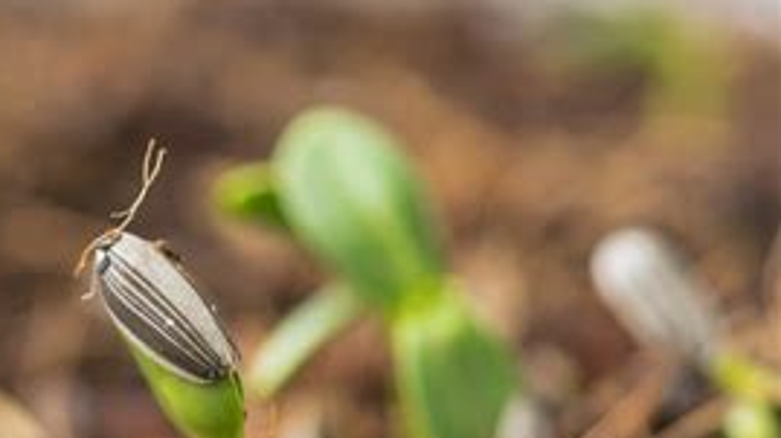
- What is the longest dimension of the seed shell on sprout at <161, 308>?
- Approximately 1.3 centimetres
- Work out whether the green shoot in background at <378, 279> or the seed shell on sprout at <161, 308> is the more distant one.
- The green shoot in background
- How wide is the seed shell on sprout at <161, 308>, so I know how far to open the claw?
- Approximately 0.6 centimetres
